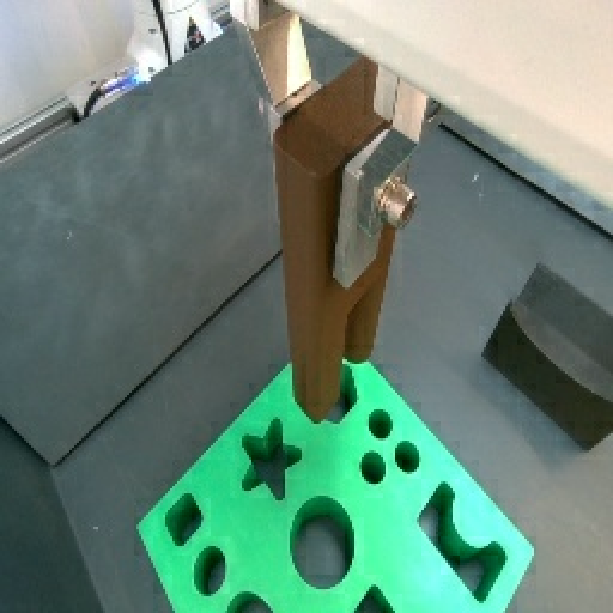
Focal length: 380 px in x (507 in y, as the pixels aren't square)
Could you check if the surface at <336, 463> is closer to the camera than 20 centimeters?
No
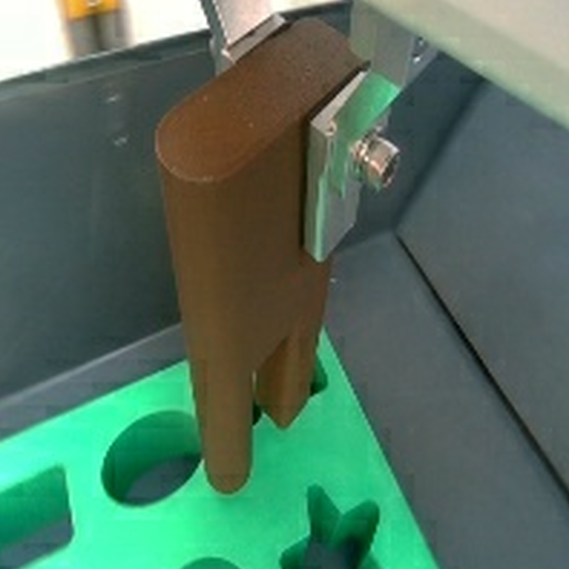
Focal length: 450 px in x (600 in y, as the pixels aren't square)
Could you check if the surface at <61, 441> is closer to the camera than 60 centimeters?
Yes
